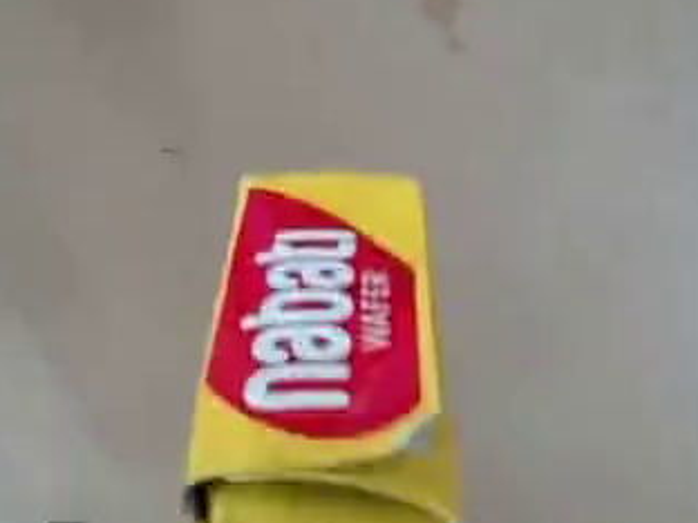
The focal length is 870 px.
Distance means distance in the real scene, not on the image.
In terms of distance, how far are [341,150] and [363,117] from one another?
28 mm

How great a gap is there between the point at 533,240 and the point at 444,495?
512 mm

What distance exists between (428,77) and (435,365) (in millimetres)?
465

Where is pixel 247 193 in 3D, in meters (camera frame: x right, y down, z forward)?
(-0.017, -0.011, 0.146)

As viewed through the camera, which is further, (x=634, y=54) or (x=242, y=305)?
(x=634, y=54)

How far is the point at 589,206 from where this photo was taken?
59.1 cm

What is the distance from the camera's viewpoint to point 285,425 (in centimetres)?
11.0

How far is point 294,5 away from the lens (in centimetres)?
55.0

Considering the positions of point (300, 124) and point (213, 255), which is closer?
point (300, 124)

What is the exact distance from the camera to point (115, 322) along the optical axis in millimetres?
663

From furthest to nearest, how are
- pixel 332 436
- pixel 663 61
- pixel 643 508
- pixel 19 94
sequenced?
pixel 643 508
pixel 19 94
pixel 663 61
pixel 332 436

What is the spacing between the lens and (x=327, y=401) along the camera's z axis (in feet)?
0.370

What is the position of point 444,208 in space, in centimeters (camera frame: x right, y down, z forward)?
(6.4, -3.6, 60.0)

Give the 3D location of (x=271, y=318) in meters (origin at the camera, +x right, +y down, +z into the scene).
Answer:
(-0.011, 0.008, 0.124)

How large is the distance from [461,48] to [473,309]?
7.34 inches

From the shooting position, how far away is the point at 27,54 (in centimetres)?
57.8

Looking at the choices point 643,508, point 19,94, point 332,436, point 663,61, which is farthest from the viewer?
point 643,508

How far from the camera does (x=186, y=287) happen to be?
2.115 ft

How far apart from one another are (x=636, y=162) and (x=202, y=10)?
0.297 m

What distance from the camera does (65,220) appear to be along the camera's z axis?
2.064 feet

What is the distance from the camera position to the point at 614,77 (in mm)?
554

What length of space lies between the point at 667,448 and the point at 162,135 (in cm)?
44.0

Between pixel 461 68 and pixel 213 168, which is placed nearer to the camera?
pixel 461 68
